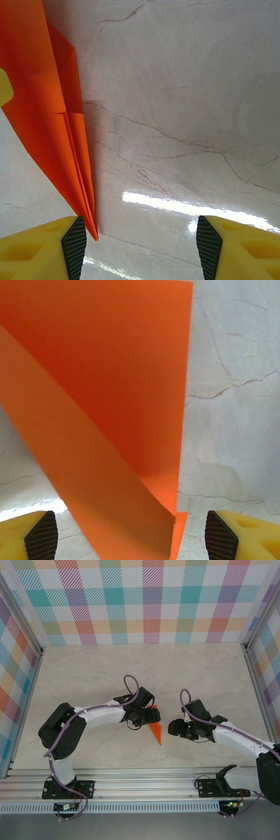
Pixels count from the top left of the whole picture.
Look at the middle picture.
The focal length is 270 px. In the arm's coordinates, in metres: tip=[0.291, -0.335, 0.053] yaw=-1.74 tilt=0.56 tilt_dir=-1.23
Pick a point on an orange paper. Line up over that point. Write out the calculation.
Orange paper: pixel (112, 393)
Spot straight below the gripper: (100, 493)
Offset right in the picture ≈ 0.009 m
Offset up in the picture ≈ 0.042 m
Picture right, in the arm's axes = (cos(yaw), sin(yaw)) = (cos(-1.74), sin(-1.74)) = (-0.168, -0.986)
Picture up, in the arm's axes = (-sin(yaw), cos(yaw)) = (0.986, -0.168)
Move = offset right · picture right + offset up · picture up = 0.009 · (-0.168, -0.986) + 0.042 · (0.986, -0.168) = (0.040, -0.016) m
Target = tip + move = (0.291, -0.335) + (0.040, -0.016) = (0.331, -0.351) m
Length of the move = √(0.040² + (-0.016)²) = 0.043 m
Lined up already (within 0.02 m)? 0.043 ≥ 0.02, so no
